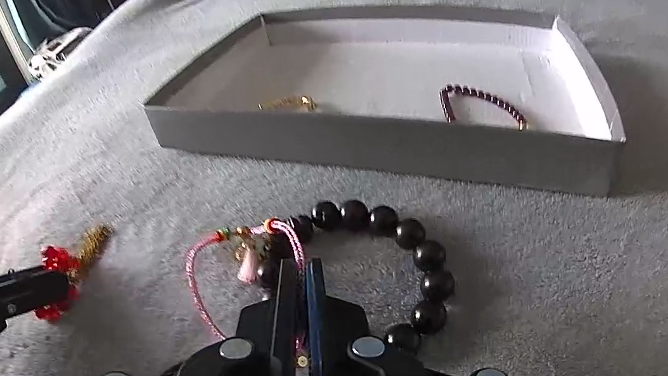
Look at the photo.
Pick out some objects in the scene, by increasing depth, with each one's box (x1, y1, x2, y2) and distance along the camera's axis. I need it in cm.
- black bead bracelet: [257, 200, 456, 353]; 14.6 cm
- gold bracelet: [258, 95, 317, 112]; 27.3 cm
- gray cardboard box: [144, 7, 626, 195]; 28.8 cm

